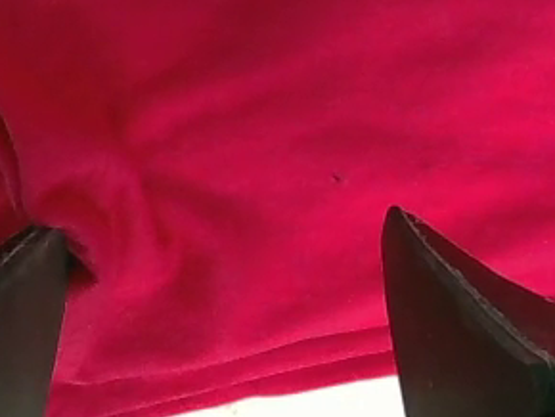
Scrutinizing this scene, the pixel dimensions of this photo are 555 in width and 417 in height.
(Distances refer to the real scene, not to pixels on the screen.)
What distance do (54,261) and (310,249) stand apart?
78mm

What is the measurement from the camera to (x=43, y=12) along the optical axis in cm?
12.6

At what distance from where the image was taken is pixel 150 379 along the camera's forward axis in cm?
21.7

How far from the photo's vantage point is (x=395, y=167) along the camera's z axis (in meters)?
0.184

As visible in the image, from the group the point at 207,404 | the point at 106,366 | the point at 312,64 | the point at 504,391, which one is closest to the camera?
the point at 504,391

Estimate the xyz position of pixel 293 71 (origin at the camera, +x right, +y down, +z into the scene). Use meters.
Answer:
(0.003, -0.028, 0.154)

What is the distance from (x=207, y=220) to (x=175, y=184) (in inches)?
0.59

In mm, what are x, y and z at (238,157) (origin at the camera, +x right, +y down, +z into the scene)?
(-9, -11, 167)

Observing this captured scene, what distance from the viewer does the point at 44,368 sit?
0.129 m

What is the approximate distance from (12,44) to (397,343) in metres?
0.087

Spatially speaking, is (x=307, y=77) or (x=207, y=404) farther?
(x=207, y=404)

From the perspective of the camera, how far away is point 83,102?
14.0 centimetres

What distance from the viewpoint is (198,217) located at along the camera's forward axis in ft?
0.575

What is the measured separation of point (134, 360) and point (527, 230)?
4.44 inches

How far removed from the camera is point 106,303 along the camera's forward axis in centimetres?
17.8

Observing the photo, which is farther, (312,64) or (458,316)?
(312,64)

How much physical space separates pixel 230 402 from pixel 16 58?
169 mm

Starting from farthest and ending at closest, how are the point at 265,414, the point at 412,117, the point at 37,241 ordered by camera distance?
the point at 265,414
the point at 412,117
the point at 37,241

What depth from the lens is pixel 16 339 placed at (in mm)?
113

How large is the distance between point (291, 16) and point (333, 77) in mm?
20

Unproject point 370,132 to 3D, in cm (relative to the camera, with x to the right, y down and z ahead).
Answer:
(2.1, -1.8, 17.4)

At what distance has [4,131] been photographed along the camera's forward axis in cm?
13.3

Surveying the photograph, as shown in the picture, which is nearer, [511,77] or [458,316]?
[458,316]
